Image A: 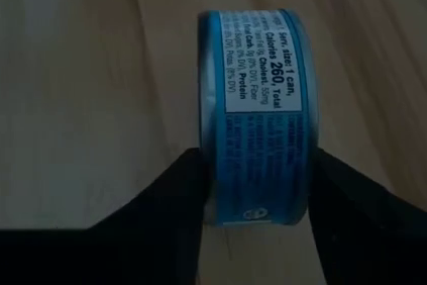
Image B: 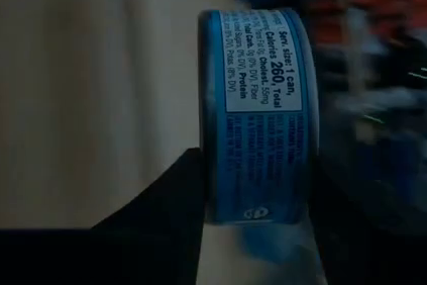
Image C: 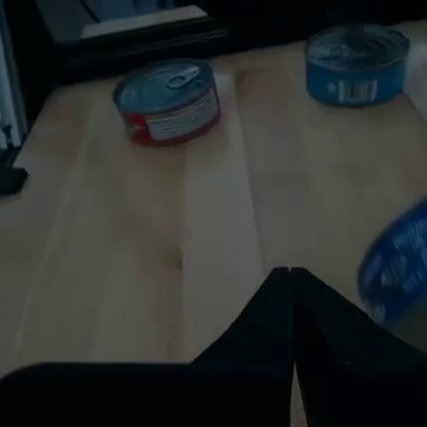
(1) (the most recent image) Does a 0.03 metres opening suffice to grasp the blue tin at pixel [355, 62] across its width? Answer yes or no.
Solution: No
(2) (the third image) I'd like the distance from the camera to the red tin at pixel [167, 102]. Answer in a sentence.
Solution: Looking through the camera, the red tin at pixel [167, 102] is about 0.291 metres away.
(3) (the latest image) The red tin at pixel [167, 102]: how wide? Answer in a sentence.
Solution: The red tin at pixel [167, 102] measures 0.076 metres across.
